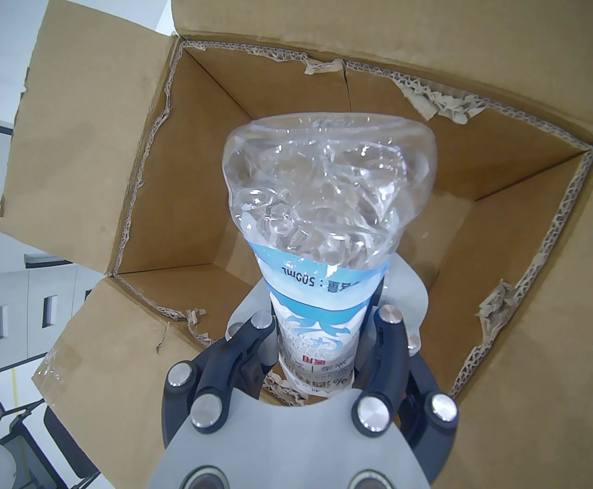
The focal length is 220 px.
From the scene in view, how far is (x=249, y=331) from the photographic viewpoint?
3.41 inches

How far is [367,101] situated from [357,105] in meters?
0.012

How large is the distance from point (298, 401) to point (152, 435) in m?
0.107

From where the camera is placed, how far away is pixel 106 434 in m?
0.161

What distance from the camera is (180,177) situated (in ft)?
0.799

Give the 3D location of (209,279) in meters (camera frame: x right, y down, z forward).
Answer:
(-0.111, 0.047, 0.300)

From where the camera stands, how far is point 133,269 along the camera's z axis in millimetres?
240

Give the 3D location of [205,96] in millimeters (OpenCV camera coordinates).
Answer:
(-90, -153, 224)

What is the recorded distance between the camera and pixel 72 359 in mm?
190

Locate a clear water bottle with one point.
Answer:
(324, 209)

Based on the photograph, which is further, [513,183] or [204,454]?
[513,183]

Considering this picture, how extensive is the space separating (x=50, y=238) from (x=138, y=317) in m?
0.125

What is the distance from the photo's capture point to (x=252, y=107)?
26.6 cm

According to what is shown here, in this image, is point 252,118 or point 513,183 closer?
point 513,183

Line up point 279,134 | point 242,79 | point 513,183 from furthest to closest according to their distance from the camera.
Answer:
point 242,79
point 513,183
point 279,134

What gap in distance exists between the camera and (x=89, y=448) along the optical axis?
0.517 ft

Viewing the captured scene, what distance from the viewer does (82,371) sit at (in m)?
0.184

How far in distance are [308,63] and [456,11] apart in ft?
0.290
